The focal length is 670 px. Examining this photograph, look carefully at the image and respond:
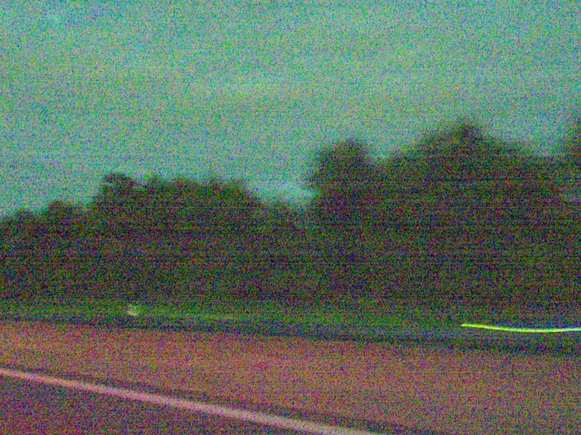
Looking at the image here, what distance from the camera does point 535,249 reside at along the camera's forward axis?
31.0 meters

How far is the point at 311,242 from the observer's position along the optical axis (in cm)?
4127

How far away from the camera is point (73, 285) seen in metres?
62.0

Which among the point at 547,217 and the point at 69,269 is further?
the point at 69,269

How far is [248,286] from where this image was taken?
148 ft

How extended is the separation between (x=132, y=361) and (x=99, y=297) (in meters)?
50.4

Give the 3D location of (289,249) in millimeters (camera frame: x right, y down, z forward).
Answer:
(10, 1940, 42484)

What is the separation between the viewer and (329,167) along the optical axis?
39.9 metres

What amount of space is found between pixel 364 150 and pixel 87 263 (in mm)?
31320

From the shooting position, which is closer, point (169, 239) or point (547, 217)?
point (547, 217)

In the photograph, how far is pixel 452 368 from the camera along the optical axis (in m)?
6.32

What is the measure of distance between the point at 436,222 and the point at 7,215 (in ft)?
172

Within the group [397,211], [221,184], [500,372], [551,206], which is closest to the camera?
[500,372]

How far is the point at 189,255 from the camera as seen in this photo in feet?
171

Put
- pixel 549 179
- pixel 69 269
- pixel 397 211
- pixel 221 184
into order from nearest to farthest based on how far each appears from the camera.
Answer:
pixel 549 179 < pixel 397 211 < pixel 221 184 < pixel 69 269

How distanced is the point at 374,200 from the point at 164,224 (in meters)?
18.7

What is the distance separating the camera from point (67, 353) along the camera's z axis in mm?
11808

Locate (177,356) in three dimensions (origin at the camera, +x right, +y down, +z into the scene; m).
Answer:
(-1.58, 1.92, 9.51)

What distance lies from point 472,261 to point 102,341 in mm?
26293

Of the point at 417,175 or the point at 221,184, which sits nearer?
the point at 417,175

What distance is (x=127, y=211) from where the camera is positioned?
55213 millimetres

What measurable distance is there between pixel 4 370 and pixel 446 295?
25296mm

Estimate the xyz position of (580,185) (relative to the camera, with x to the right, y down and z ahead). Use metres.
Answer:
(12.96, -1.40, 29.22)
